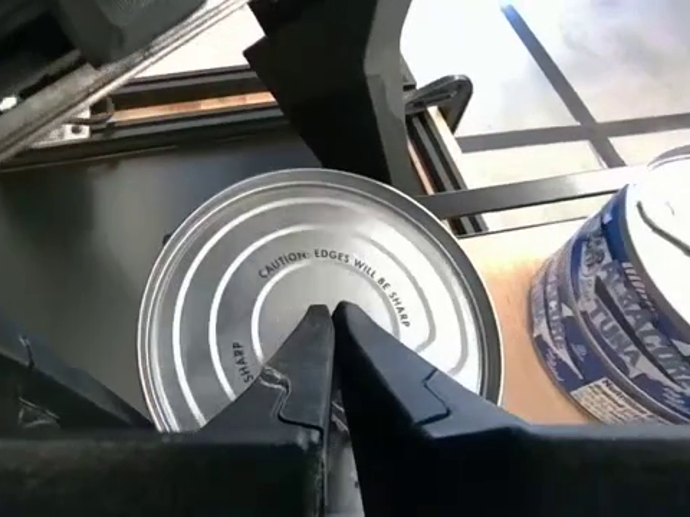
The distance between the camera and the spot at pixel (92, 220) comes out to thirty-one centimetres.
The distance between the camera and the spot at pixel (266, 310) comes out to eleven centimetres.
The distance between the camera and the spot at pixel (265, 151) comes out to thirty-five centimetres.
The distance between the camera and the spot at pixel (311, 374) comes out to seven centimetres.
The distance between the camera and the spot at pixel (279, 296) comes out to twelve centimetres.
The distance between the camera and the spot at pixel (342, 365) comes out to ten centimetres.
